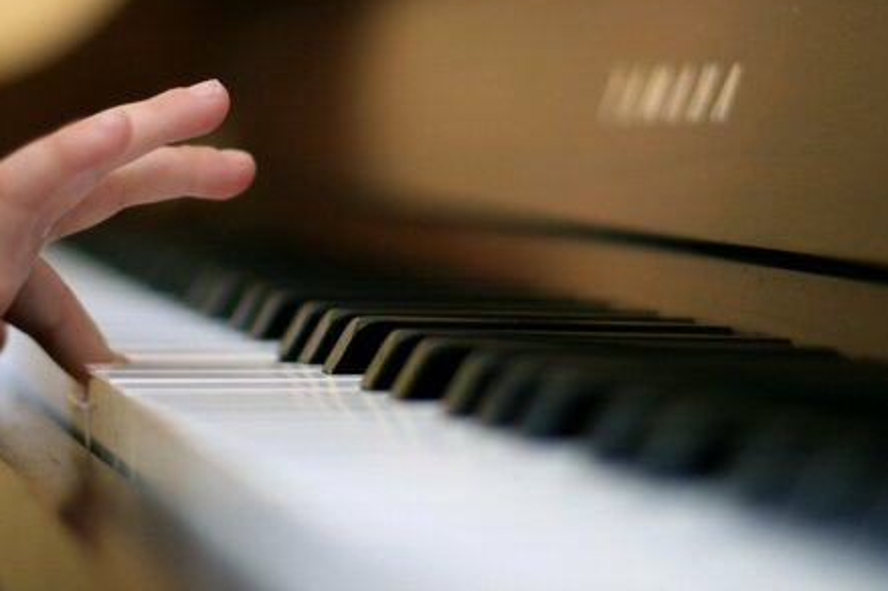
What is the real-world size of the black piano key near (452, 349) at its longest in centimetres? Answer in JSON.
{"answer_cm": 8.5}

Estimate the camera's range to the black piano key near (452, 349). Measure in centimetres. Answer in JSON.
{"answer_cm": 55.4}

